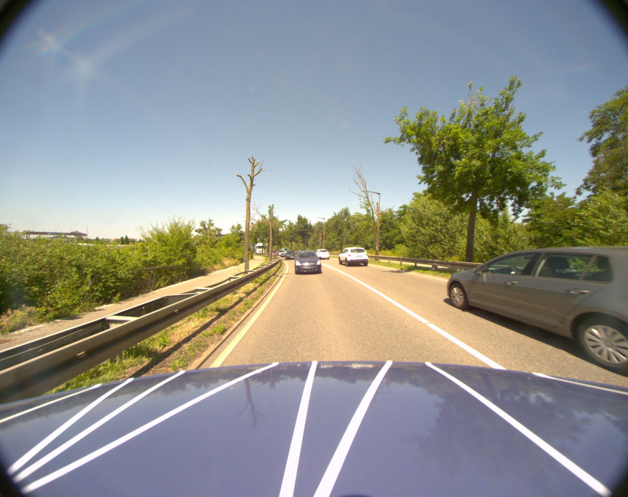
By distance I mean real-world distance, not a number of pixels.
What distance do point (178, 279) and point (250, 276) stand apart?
342cm

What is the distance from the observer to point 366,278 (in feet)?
38.7

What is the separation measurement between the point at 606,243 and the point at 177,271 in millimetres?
21488

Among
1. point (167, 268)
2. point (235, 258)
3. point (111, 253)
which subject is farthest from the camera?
point (235, 258)

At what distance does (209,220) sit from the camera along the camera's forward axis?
36.2 metres

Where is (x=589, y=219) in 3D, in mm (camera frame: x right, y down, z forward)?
(13879, -1569, 11152)

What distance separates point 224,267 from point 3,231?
10.9 meters

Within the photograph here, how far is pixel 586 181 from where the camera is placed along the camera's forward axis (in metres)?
14.9

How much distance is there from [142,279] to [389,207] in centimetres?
4686

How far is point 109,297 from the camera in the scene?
214 inches

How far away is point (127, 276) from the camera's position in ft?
20.0

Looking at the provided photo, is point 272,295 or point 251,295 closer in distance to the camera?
point 251,295

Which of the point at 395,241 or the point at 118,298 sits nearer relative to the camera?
the point at 118,298

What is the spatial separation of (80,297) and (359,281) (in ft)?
30.9

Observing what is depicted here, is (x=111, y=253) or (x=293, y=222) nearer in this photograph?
(x=111, y=253)

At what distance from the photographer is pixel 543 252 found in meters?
15.9

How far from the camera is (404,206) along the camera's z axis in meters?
36.7

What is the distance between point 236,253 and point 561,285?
2383cm

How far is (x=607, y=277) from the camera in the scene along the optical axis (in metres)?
2.84

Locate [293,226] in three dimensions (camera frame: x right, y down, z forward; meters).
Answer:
(-6.67, -7.52, 67.18)

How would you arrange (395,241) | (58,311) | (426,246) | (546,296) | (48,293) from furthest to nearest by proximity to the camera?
(395,241), (426,246), (48,293), (58,311), (546,296)

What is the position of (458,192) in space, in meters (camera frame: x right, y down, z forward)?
(6.77, -2.75, 10.44)

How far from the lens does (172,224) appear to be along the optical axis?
9839mm
